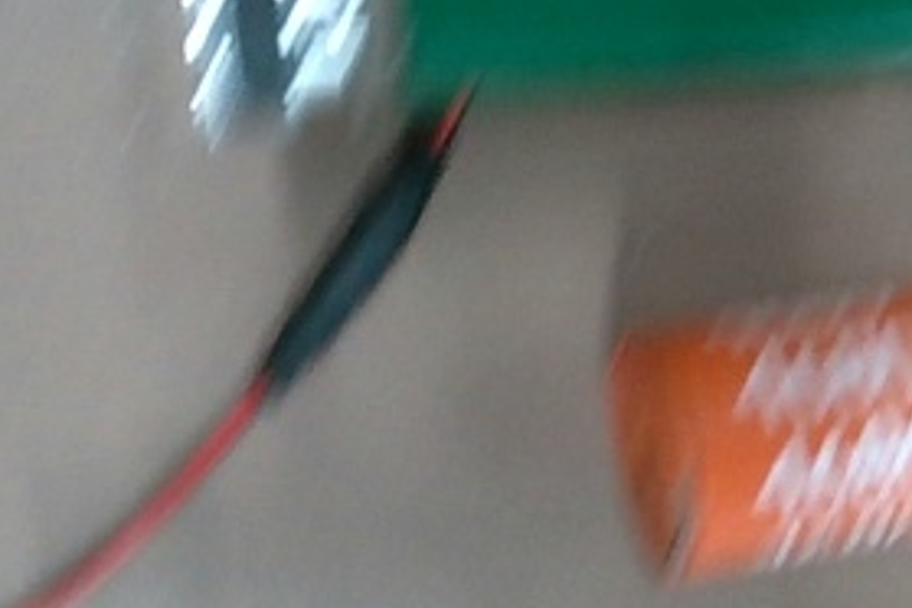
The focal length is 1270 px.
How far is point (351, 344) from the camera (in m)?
0.254
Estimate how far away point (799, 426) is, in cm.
22.6
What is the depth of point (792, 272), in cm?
26.6
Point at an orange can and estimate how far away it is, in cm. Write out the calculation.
Position in the image: (831, 426)
Edges: (833, 302), (874, 547)
Span in the image = √((874 - 833)² + (547 - 302)²) = 248 px
Physical span ≈ 4.7 cm
Depth = focal length · physical span / span in the image = 1270 · 4.7 / 248 = 24.1 cm
